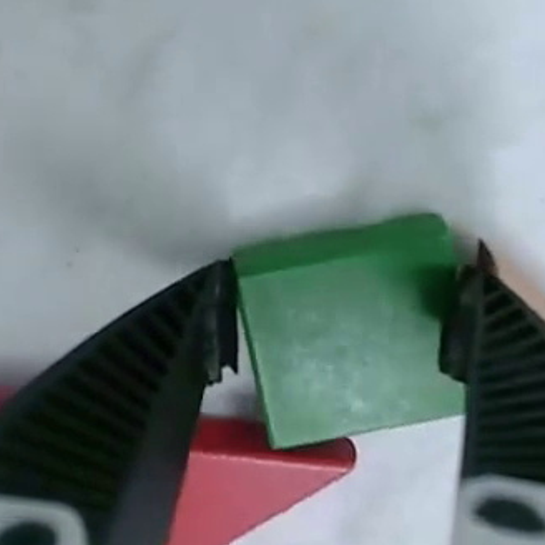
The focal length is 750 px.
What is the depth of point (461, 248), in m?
0.12
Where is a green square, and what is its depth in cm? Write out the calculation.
Position in the image: (349, 348)
Edge pixels: (341, 229), (379, 428)
Size in pixels = √((379 − 341)² + (428 − 229)²) = 203 px
Physical size ≈ 3.3 cm
Distance from the camera = focal length × physical size / size in pixels = 750 × 3.3 / 203 = 12.2 cm
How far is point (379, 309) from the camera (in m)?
0.12
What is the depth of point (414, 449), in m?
0.13
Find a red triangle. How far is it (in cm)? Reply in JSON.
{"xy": [241, 469], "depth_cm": 12.3}
